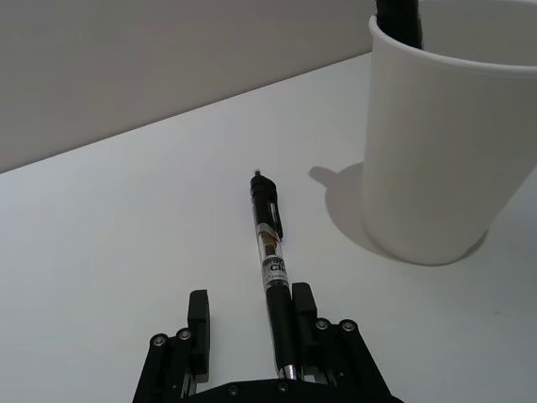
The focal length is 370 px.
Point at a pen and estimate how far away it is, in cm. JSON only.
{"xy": [264, 191], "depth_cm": 23.5}
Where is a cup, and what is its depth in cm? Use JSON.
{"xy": [452, 133], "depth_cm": 13.9}
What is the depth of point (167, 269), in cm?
21.1
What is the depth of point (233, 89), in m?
0.351
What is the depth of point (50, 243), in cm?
22.3
